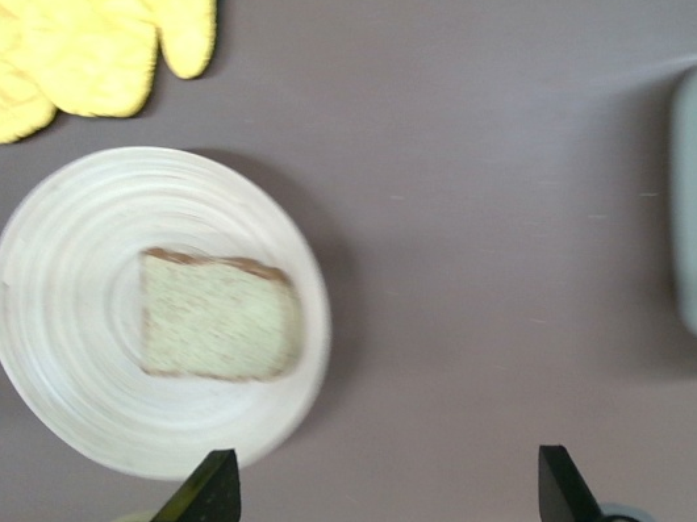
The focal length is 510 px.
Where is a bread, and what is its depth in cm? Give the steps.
Pixel: (216, 313)
Opposite edges: (143, 310), (300, 323)
Size in pixels = √((300 − 143)² + (323 − 310)²) = 158 px
Physical size ≈ 14.7 cm
Distance from the camera = focal length × physical size ÷ size in pixels = 510 × 14.7 ÷ 158 = 47.4 cm
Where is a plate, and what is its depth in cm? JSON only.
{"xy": [78, 350], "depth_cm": 47.3}
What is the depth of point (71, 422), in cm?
47.5
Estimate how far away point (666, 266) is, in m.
0.459
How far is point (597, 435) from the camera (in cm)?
49.1
